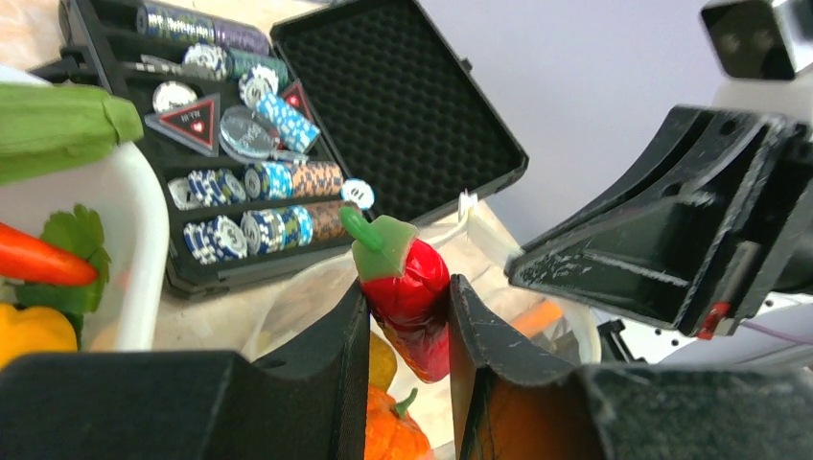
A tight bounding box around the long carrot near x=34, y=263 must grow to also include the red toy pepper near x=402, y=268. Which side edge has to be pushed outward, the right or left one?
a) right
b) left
a
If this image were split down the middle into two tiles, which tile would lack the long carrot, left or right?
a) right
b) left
a
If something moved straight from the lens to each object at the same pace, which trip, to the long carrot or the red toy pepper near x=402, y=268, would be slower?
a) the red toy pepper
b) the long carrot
b
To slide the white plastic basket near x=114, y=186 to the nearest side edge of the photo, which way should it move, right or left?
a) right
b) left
b
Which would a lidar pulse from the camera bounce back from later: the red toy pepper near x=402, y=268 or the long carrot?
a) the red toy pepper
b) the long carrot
b
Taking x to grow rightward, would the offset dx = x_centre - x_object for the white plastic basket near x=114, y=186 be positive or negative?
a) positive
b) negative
a
